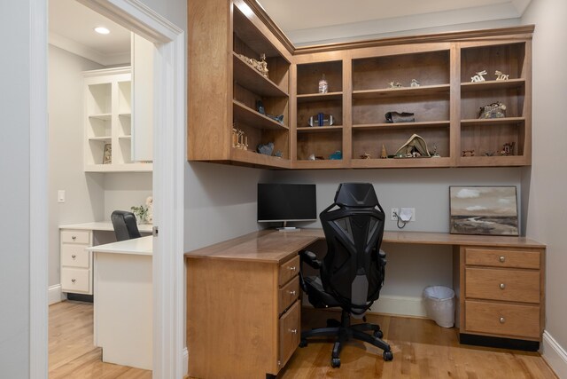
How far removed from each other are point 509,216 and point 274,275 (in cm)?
229

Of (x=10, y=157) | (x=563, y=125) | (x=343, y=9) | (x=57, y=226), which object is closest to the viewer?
(x=10, y=157)

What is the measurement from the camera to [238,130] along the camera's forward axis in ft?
10.3

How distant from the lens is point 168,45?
2219 mm

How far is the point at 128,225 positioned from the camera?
10.6 ft

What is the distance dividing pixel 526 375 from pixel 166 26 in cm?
311

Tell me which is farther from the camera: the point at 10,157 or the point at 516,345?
the point at 516,345

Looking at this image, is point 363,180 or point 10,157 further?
point 363,180

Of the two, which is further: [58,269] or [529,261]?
[58,269]

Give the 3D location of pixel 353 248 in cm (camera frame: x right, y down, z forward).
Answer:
(46, 39, 250)

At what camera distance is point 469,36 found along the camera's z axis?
315cm

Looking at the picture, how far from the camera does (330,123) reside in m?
3.71

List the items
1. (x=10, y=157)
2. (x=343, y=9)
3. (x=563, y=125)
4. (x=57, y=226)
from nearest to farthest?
1. (x=10, y=157)
2. (x=563, y=125)
3. (x=343, y=9)
4. (x=57, y=226)

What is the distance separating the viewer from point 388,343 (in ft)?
9.65

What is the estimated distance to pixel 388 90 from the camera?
336 centimetres

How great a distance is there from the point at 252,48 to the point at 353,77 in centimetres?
110

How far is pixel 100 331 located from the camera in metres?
2.62

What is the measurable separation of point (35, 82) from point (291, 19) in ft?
8.56

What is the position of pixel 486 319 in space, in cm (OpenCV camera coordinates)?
(152, 98, 282)

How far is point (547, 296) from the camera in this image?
2.65m

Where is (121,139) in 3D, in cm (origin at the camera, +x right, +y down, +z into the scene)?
(-177, -54, 412)

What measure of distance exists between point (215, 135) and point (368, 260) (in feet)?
4.27

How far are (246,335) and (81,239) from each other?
2505mm
